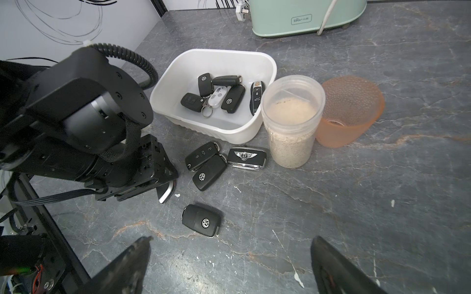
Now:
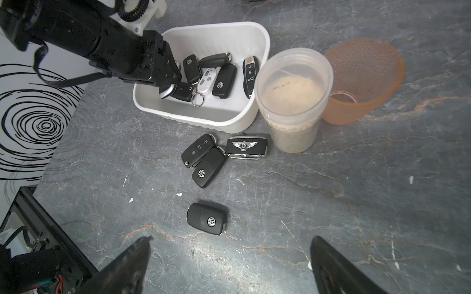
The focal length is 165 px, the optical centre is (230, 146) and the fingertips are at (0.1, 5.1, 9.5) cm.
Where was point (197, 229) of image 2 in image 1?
[190, 230]
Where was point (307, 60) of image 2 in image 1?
[306, 85]
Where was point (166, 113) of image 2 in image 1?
[177, 117]
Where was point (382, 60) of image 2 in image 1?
[368, 95]
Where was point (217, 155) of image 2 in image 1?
[218, 162]
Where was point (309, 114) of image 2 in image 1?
[305, 126]
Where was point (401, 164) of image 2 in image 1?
[384, 188]
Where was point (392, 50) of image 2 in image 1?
[376, 88]
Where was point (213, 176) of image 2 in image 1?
[213, 180]
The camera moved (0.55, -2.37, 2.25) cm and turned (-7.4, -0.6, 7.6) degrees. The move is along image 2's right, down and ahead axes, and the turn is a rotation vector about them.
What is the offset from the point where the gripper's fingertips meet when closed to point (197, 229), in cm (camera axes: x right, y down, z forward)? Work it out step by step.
Same point in image 1: (190, 230)
Lens distortion: small
With the camera's turn undone = (190, 230) rotated by (7.4, 0.6, -7.6) degrees = (203, 209)
Parallax in y = 209 - 229 = -20 px
Pixels from centre = 209 - 146 = 63 px
Depth = (focal length * move down - pixels from centre * move ahead) / parallax = (165 * (-2.37) - 63 * 2.25) / (-20) = (-391.05 - 141.75) / (-20) = -532.8 / (-20) = 26.6 cm
Right of the camera ~ -5.4 cm
Down from the camera ~ 12.6 cm
From the fingertips = (right, down, depth) - fingertips = (-5.4, 12.6, 26.6) - (0.1, 5.1, 9.5) = (-5.5, 7.5, 17.1) cm
If I closed now, would that point be between the fingertips? no
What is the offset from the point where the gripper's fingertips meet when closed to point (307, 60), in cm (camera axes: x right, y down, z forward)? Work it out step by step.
Same point in image 1: (306, 85)
Lens distortion: small
With the camera's turn undone = (306, 85) rotated by (7.4, 0.6, -7.6) degrees = (302, 48)
Parallax in y = 48 - 60 = -12 px
Pixels from centre = 48 - 146 = -98 px
Depth = (focal length * move down - pixels from centre * move ahead) / parallax = (165 * (-2.37) - (-98) * 2.25) / (-12) = (-391.05 - (-220.5)) / (-12) = -170.55 / (-12) = 14.2 cm
Right of the camera ~ 6.6 cm
Down from the camera ~ -6.9 cm
From the fingertips = (right, down, depth) - fingertips = (6.6, -6.9, 14.2) - (0.1, 5.1, 9.5) = (6.5, -12.0, 4.7) cm
If I closed now, would that point be between the fingertips? no
